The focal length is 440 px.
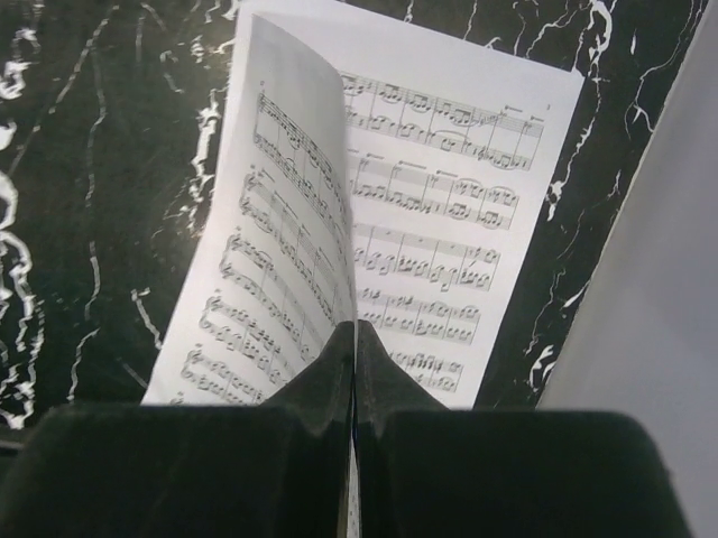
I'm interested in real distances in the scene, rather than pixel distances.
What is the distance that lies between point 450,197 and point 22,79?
25.8cm

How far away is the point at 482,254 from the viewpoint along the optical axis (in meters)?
0.304

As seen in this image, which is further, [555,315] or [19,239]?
[555,315]

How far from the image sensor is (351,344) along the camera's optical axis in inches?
4.66

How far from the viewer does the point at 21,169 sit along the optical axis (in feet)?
0.844

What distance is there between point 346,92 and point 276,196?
0.076 m

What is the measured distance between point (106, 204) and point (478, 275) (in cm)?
24.6

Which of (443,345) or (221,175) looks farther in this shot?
(443,345)

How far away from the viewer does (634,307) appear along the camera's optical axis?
0.978 feet

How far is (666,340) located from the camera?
0.881ft

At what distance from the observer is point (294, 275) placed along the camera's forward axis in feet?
0.961

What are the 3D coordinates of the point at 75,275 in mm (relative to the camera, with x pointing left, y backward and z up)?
(182, -280, -1)

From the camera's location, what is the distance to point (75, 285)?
282 mm

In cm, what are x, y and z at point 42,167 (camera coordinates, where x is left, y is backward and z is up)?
(18.8, -25.8, 6.3)

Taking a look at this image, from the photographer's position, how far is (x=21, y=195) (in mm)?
262

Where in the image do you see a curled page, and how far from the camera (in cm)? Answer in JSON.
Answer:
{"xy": [281, 224], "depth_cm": 28.2}

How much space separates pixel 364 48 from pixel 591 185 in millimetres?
175

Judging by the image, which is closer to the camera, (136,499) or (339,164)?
(136,499)
